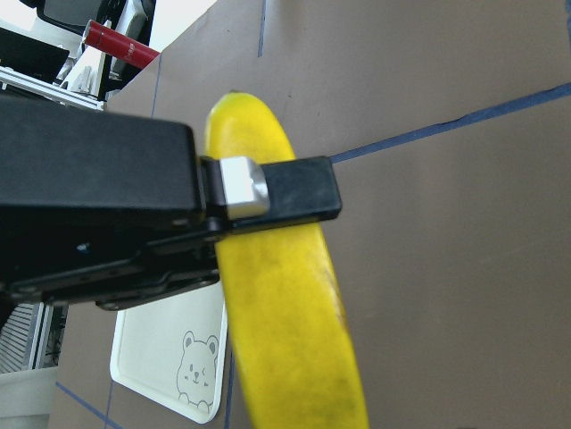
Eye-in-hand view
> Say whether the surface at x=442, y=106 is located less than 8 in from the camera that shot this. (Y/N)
N
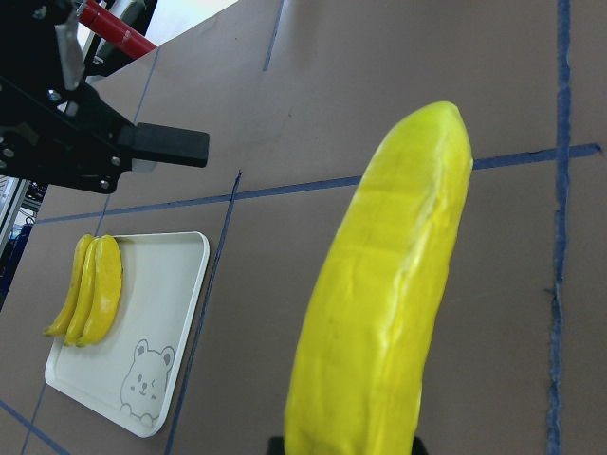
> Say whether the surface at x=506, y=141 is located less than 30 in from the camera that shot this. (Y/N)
Y
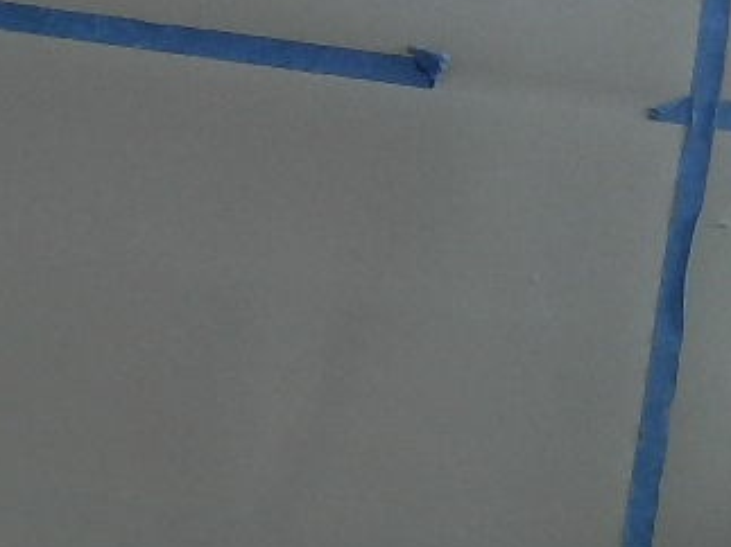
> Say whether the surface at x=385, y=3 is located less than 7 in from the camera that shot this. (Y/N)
N
